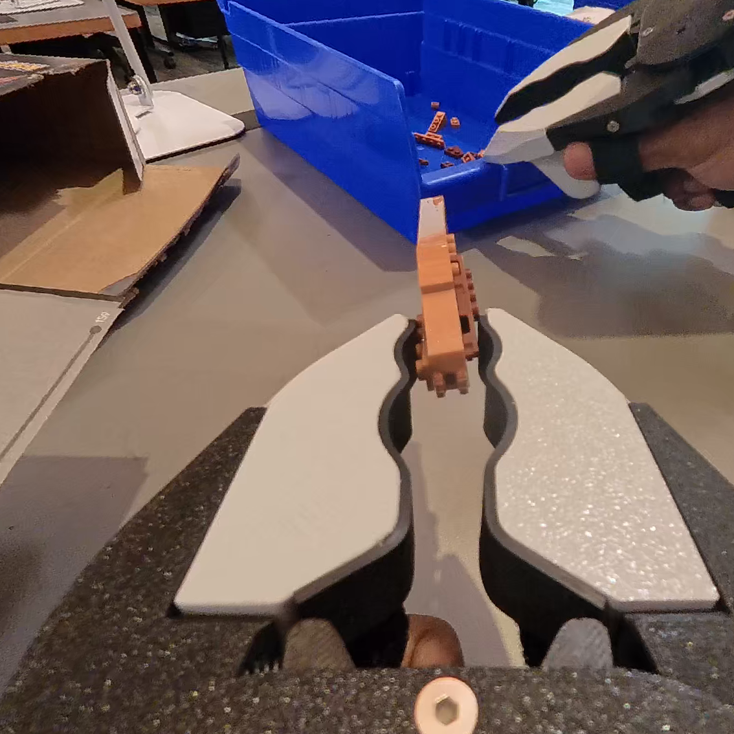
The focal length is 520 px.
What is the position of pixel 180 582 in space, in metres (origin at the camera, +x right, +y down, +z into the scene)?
(-0.022, 0.027, 0.071)

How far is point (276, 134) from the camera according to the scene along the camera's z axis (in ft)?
1.58

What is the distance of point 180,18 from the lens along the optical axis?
1689 mm

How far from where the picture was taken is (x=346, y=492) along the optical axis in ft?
0.26

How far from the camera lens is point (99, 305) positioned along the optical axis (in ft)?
0.63

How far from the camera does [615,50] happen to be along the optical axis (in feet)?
0.84

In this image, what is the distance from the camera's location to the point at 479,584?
179mm

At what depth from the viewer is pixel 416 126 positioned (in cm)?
49.4

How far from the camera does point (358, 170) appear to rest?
0.36 meters

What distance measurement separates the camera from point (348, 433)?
0.09 m

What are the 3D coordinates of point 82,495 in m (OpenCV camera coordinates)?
(-0.105, 0.049, 0.223)

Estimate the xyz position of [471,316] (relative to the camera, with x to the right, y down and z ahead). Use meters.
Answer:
(0.027, -0.013, 0.126)

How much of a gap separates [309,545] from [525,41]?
0.48 meters
